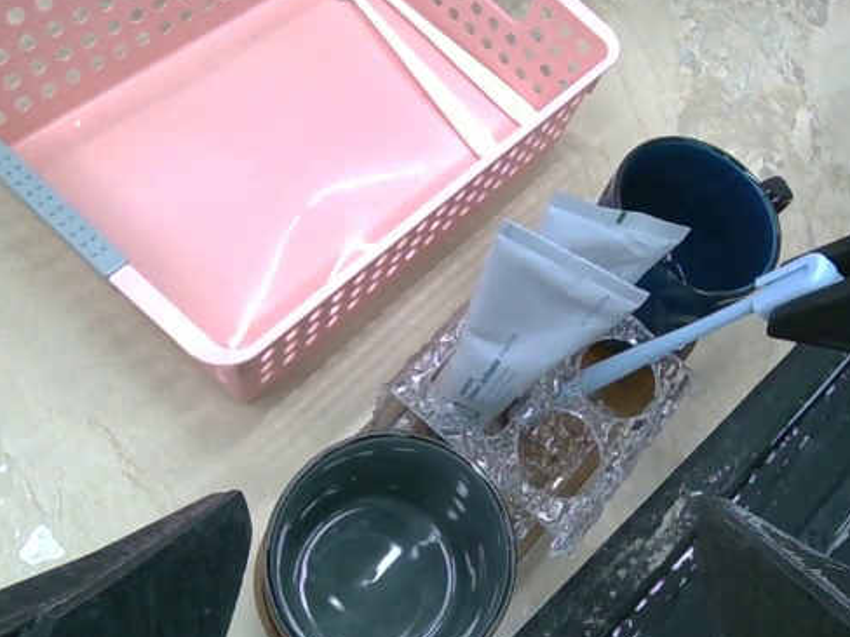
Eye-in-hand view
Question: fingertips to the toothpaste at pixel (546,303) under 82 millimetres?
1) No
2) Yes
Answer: 1

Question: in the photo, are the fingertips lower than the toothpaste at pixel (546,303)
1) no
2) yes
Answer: 2

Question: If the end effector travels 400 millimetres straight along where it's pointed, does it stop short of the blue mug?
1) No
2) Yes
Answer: 1

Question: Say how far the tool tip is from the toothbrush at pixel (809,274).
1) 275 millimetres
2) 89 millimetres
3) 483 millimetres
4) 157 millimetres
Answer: 4

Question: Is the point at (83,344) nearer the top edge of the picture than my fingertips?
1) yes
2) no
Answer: 1

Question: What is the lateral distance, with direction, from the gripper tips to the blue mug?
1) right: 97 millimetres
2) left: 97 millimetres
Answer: 1

